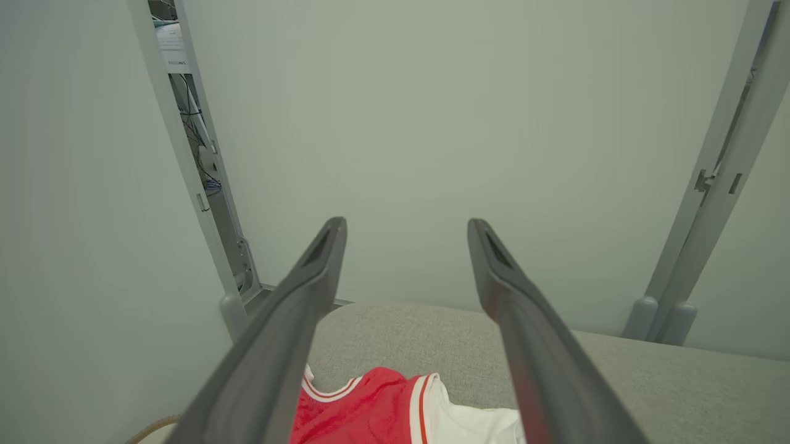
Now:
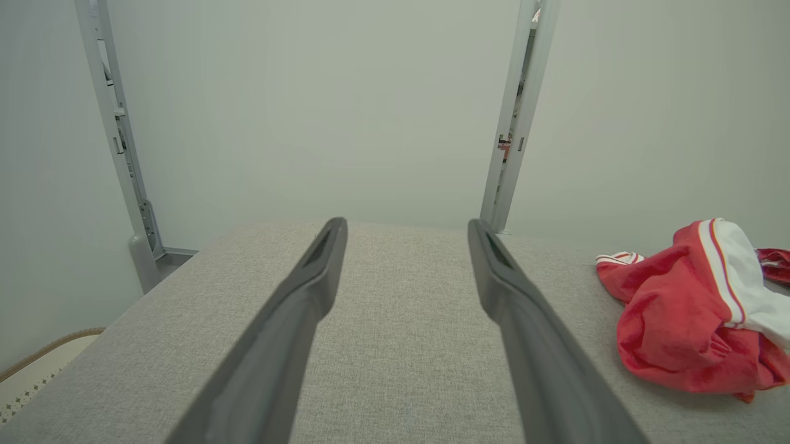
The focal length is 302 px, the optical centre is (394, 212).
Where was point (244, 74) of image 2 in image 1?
[335, 104]
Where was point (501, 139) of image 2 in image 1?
[702, 177]
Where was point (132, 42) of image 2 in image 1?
[218, 77]
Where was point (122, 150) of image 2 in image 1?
[208, 207]
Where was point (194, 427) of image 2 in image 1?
on the gripper
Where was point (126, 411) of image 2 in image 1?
out of view
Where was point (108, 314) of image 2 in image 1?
[200, 382]
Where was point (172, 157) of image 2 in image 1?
[264, 197]
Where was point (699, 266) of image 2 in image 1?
out of view
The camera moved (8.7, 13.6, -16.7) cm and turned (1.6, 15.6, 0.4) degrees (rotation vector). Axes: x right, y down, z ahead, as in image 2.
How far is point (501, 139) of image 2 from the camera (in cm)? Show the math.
Match in image 1: (702, 177)
Lens distortion: too large to triangulate
Depth by eye ≈ 75.5 cm
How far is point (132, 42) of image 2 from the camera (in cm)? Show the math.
Match in image 1: (218, 77)
Lens distortion: too large to triangulate
Depth by eye ≈ 69.4 cm
